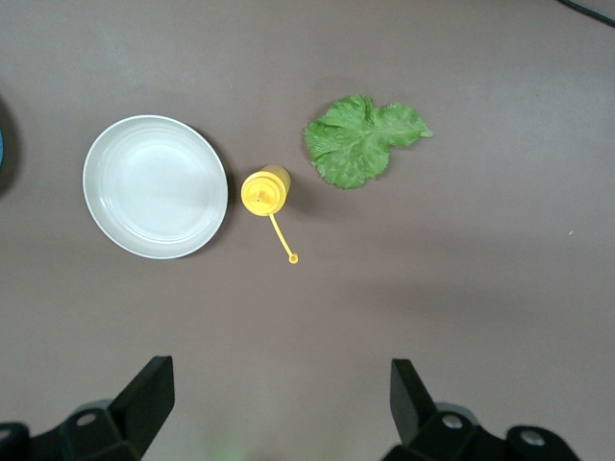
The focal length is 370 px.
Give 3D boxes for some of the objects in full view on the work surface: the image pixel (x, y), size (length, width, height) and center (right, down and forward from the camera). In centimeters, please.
- yellow squeeze bottle: [263, 193], [9.7, 4.8, 15.1], [-2.7, -3.6, 45.9] cm
- green lettuce leaf: [349, 146], [14.9, 11.0, 1.9], [7.4, -12.8, 50.4] cm
- white plate: [153, 184], [19.2, 19.2, 2.3], [-20.9, -5.8, 52.1] cm

